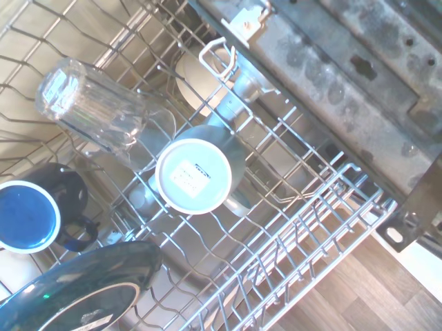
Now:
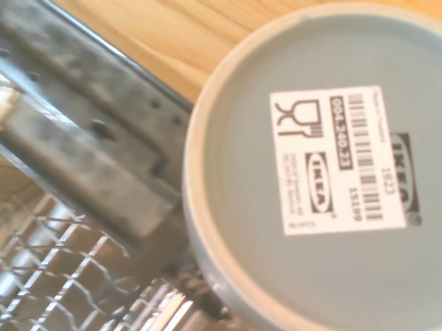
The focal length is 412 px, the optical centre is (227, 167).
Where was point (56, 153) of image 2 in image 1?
[305, 80]
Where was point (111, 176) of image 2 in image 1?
[357, 109]
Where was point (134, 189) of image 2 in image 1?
[379, 125]
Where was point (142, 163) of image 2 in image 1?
[389, 100]
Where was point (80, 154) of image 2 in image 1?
[328, 83]
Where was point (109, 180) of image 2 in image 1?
[355, 113]
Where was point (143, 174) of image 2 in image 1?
[389, 111]
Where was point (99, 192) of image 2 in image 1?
[344, 123]
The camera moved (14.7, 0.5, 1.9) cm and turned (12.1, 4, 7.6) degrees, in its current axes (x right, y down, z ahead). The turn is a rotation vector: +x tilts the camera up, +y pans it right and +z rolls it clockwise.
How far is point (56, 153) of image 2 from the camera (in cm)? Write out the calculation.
In image 1: (305, 80)
Lens distortion: small
With the camera's turn undone = (305, 80) rotated by (-12.1, -4, -7.6) degrees = (268, 161)
Disparity in x = 268 - 56 = 212 px
Pixels from centre = 268 - 227 = 41 px
Depth = (focal length · move right - pixels from centre · move ahead) / disparity = (412 · 14.7 - 41 · 1.9) / 212 = (6056.4 - 77.9) / 212 = 5978.5 / 212 = 28.2 cm
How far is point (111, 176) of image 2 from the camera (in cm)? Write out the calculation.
In image 1: (357, 109)
Lens distortion: small
With the camera's turn undone = (357, 109) rotated by (-12.1, -4, -7.6) degrees = (322, 182)
Disparity in x = 322 - 111 = 211 px
Pixels from centre = 322 - 227 = 95 px
Depth = (focal length · move right - pixels from centre · move ahead) / disparity = (412 · 14.7 - 95 · 1.9) / 211 = (6056.4 - 180.5) / 211 = 5875.9 / 211 = 27.8 cm
